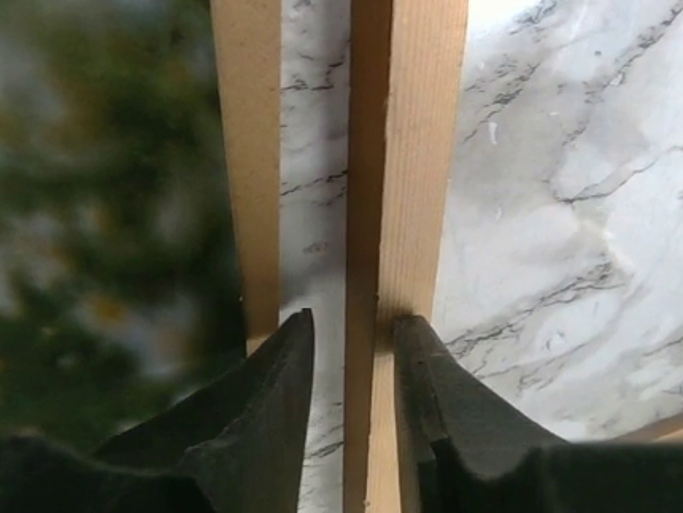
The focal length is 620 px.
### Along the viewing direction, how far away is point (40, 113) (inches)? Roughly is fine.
4 inches

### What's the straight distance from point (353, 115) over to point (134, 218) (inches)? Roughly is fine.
2 inches

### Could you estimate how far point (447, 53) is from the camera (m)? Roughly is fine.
0.11 metres

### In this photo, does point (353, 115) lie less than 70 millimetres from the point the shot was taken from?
No

